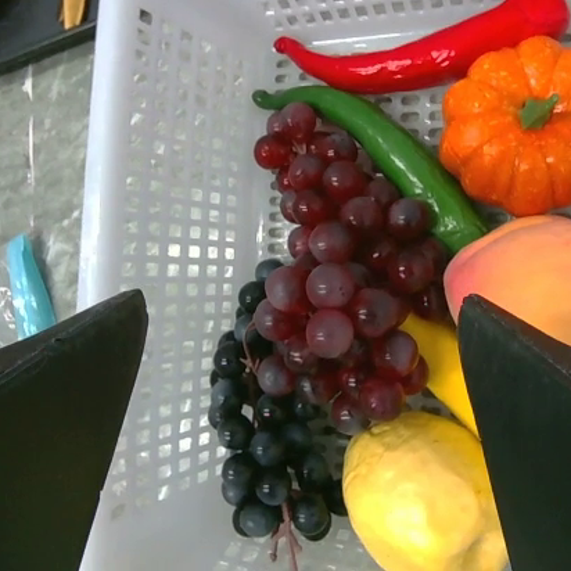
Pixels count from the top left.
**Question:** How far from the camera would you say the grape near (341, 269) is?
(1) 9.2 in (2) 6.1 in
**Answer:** 1

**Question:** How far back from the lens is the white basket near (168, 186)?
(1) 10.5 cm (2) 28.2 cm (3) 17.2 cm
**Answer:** 2

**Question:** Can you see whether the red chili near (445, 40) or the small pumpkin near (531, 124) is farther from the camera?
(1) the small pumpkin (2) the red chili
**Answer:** 2

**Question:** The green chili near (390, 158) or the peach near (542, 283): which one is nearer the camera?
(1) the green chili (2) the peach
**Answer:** 2

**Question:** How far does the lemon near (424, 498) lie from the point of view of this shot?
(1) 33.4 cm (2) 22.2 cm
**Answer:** 2

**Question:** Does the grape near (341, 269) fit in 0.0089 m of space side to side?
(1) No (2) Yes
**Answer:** 1

